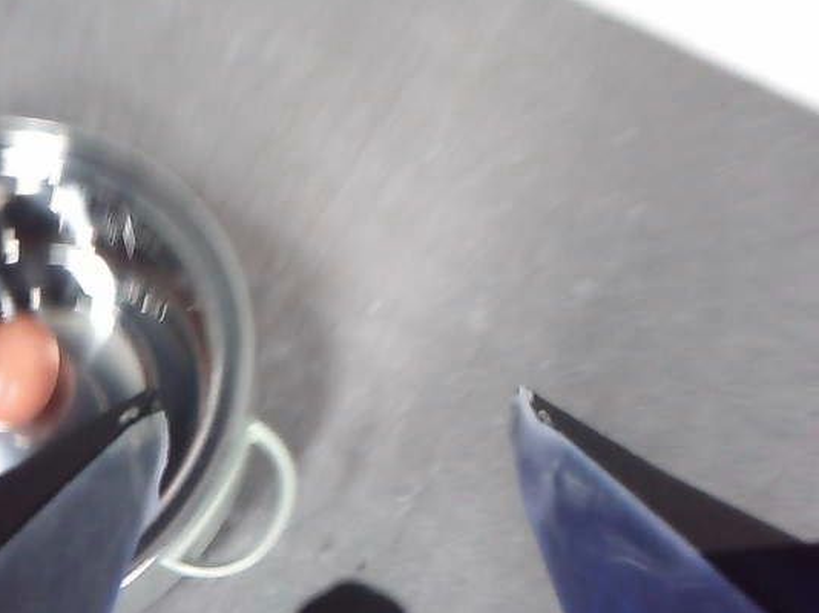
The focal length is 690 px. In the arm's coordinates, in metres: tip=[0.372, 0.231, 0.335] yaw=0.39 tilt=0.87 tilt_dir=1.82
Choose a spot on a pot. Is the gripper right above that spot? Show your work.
Pot: pixel (229, 305)
Where the gripper would land: (249, 560)
Error right in the image ~ -0.025 m
Error up in the image ~ 0.098 m
Image right, in the arm's axes = (cos(yaw), sin(yaw)) = (cos(0.39), sin(0.39)) = (0.925, 0.380)
Image up, in the arm's axes = (-sin(yaw), cos(yaw)) = (-0.380, 0.925)
Move = error right * image right + error up * image up = -0.025 * (0.925, 0.380) + 0.098 * (-0.380, 0.925) = (-0.060, 0.081) m
New position = tip + move = (0.372, 0.231) + (-0.060, 0.081) = (0.312, 0.312) m
Length of the move = sqrt((-0.060)**2 + 0.081**2) = 0.101 m
Lined up (within 0.02 m)? 0.101 >= 0.02, so no
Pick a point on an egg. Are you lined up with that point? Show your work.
Egg: pixel (14, 371)
Where the gripper would land: (249, 560)
Error right in the image ~ -0.132 m
Error up in the image ~ 0.082 m
Image right, in the arm's axes = (cos(yaw), sin(yaw)) = (cos(0.39), sin(0.39)) = (0.925, 0.380)
Image up, in the arm's axes = (-sin(yaw), cos(yaw)) = (-0.380, 0.925)
Move = error right * image right + error up * image up = -0.132 * (0.925, 0.380) + 0.082 * (-0.380, 0.925) = (-0.153, 0.026) m
New position = tip + move = (0.372, 0.231) + (-0.153, 0.026) = (0.219, 0.257) m
Length of the move = sqrt((-0.153)**2 + 0.026**2) = 0.155 m
Lined up (within 0.02 m)? 0.155 >= 0.02, so no
